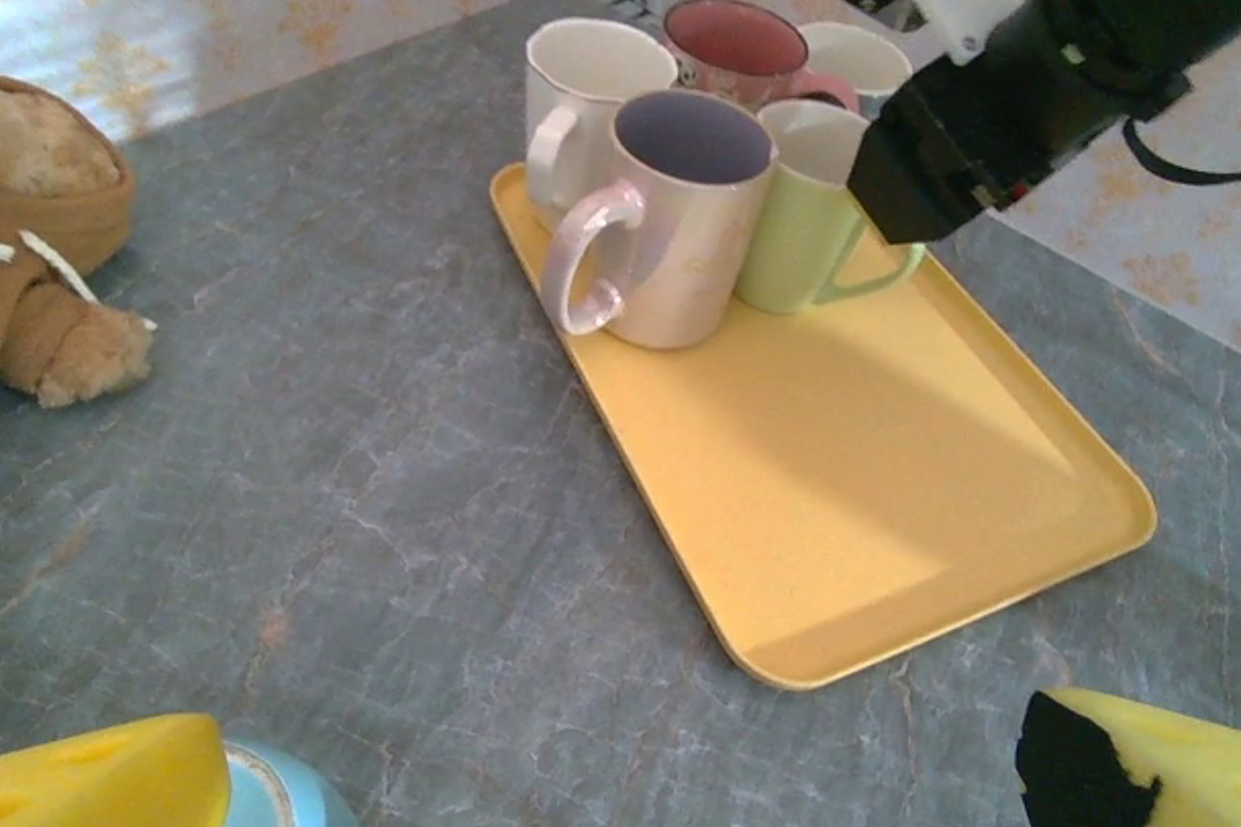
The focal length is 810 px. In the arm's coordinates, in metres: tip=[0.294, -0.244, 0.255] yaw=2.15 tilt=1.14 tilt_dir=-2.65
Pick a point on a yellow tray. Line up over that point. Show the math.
Yellow tray: at (860, 472)
Going straight down, the gripper lands: below the picture
Gap right in the picture ≈ 0.171 m
Gap up in the picture ≈ 0.225 m
Picture right, in the arm's axes = (cos(yaw), sin(yaw)) = (cos(2.15), sin(2.15)) = (-0.547, 0.837)
Picture up, in the arm's axes = (-sin(yaw), cos(yaw)) = (-0.837, -0.547)
Move = gap right × picture right + gap up × picture up = 0.171 × (-0.547, 0.837) + 0.225 × (-0.837, -0.547) = (-0.282, 0.020) m
New position = tip + move = (0.294, -0.244) + (-0.282, 0.020) = (0.012, -0.224) m
Distance to move = √((-0.282)² + 0.020²) = 0.283 m
Lined up already (within 0.02 m)? 0.283 ≥ 0.02, so no
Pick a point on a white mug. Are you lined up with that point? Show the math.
White mug: at (588, 64)
Going straight down, the gripper lands: below the picture
Gap right in the picture ≈ 0.007 m
Gap up in the picture ≈ 0.421 m
Picture right, in the arm's axes = (cos(yaw), sin(yaw)) = (cos(2.15), sin(2.15)) = (-0.547, 0.837)
Picture up, in the arm's axes = (-sin(yaw), cos(yaw)) = (-0.837, -0.547)
Move = gap right × picture right + gap up × picture up = 0.007 × (-0.547, 0.837) + 0.421 × (-0.837, -0.547) = (-0.356, -0.224) m
New position = tip + move = (0.294, -0.244) + (-0.356, -0.224) = (-0.062, -0.468) m
Distance to move = √((-0.356)² + (-0.224)²) = 0.421 m
Lined up (within 0.02 m)? 0.421 ≥ 0.02, so no
